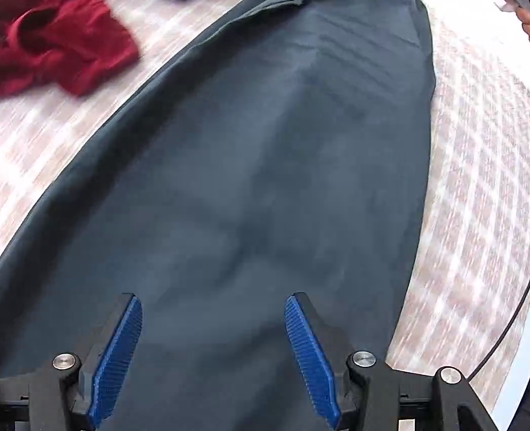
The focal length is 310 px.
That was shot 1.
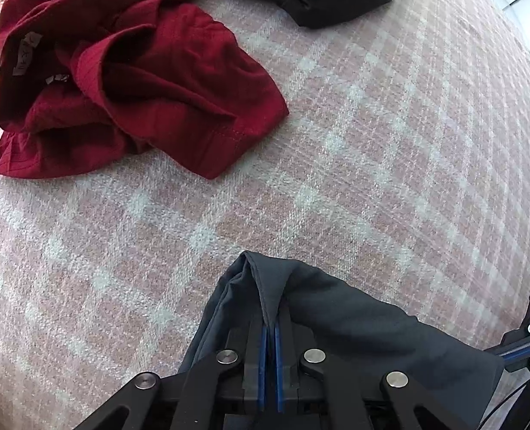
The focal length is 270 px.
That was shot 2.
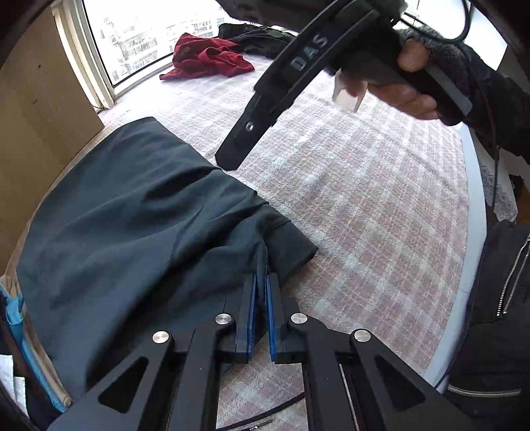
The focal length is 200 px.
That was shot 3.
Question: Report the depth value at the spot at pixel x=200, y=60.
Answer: The distance between the lens and the spot at pixel x=200, y=60 is 31.5 centimeters.

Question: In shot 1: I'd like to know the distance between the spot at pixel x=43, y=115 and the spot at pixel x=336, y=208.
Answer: The direct distance between the spot at pixel x=43, y=115 and the spot at pixel x=336, y=208 works out to 23.3 centimeters.

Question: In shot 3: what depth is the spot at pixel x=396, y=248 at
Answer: The distance between the lens and the spot at pixel x=396, y=248 is 18.1 centimeters.

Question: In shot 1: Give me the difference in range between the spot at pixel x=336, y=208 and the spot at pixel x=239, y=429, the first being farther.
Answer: The depth of the spot at pixel x=336, y=208 exceeds that of the spot at pixel x=239, y=429 by 4.5 centimeters.

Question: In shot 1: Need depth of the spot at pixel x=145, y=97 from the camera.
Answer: The spot at pixel x=145, y=97 appears at a camera distance of 18.6 centimeters.

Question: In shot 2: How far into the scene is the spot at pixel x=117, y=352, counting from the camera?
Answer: The depth of the spot at pixel x=117, y=352 is 17.7 centimeters.

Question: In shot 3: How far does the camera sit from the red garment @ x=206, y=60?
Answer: Measured from the camera, the red garment @ x=206, y=60 is 31.3 centimeters away.

